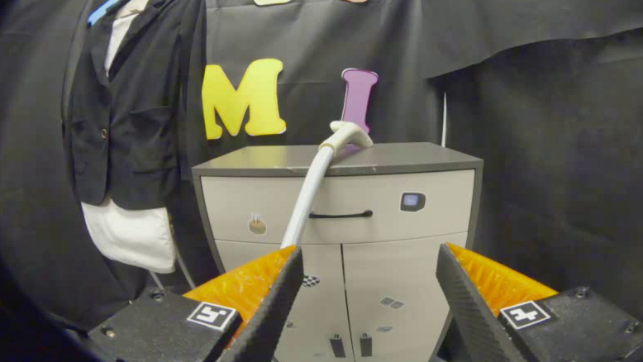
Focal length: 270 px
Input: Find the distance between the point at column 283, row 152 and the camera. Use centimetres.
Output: 63.9
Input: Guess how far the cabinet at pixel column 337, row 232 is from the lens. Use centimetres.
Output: 48.6
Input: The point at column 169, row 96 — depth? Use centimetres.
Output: 52.2
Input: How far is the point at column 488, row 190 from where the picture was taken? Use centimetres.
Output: 68.0
